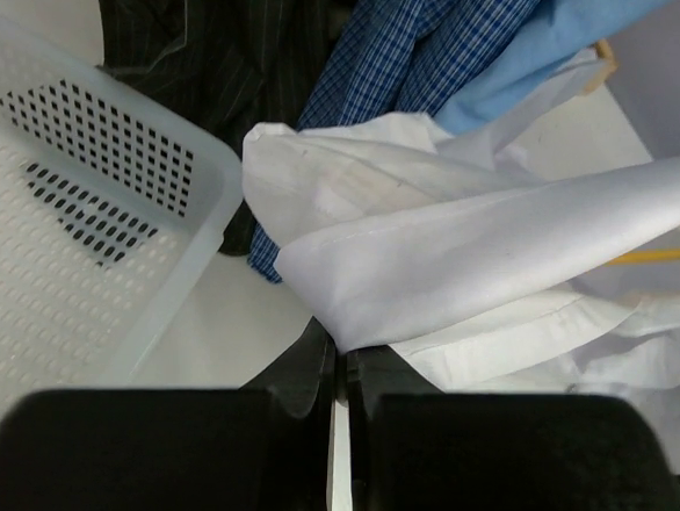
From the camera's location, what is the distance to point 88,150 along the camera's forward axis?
0.371 metres

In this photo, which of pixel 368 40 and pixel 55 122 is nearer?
pixel 368 40

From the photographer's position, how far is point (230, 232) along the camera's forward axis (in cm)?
39.8

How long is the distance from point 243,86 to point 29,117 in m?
0.175

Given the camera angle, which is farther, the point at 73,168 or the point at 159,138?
the point at 73,168

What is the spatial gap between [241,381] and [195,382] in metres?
0.036

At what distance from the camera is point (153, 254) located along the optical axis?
38.7cm

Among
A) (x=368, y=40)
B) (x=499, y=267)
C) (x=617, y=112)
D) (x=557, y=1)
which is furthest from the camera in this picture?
(x=617, y=112)

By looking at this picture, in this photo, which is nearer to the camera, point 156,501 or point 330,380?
point 156,501

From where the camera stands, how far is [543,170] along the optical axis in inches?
21.79

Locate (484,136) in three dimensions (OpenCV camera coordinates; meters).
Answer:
(0.090, -0.074, 0.279)

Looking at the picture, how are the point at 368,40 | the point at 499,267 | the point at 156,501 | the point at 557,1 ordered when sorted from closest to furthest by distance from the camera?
the point at 156,501, the point at 499,267, the point at 557,1, the point at 368,40

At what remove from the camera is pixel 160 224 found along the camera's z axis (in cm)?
39.6

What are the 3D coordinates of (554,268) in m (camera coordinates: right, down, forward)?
(0.052, 0.003, 0.108)

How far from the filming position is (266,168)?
191mm

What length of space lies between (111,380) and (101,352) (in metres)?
0.110

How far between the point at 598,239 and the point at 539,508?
0.324 feet

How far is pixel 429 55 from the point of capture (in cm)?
26.5

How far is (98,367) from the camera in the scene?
13.54 inches

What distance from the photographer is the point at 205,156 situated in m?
0.326

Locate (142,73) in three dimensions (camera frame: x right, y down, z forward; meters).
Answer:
(-0.126, -0.116, 0.290)

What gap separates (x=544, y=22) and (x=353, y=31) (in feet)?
0.614
